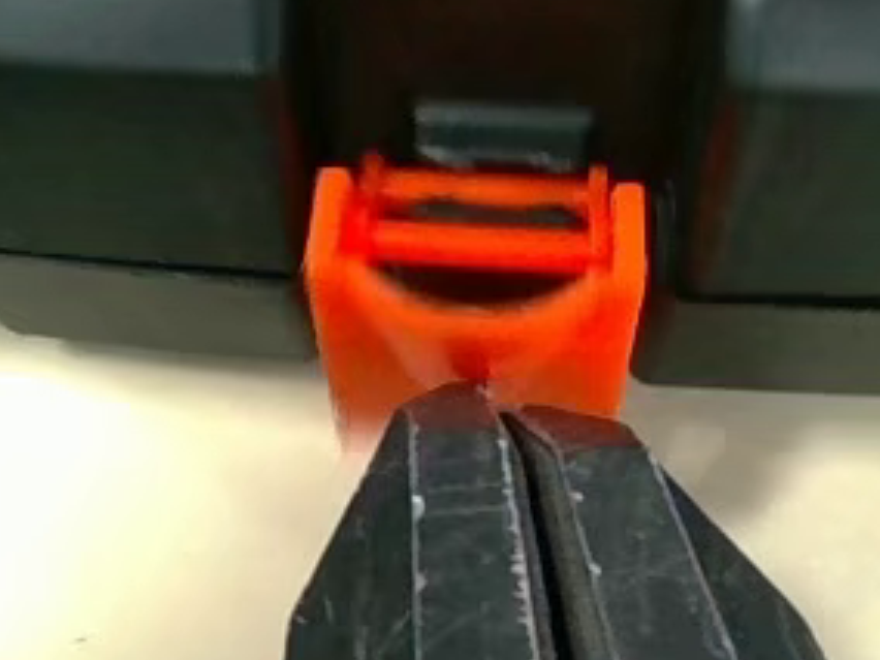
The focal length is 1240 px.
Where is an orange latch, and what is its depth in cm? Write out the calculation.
Pixel: (444, 277)
Edges: (308, 292), (642, 292)
Apparent size = 642 - 308 = 334 px
Physical size ≈ 2.5 cm
Depth = focal length * physical size / apparent size = 1240 * 2.5 / 334 = 9.3 cm
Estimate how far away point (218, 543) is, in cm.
13.5
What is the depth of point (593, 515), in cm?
7.5
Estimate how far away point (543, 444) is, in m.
0.087
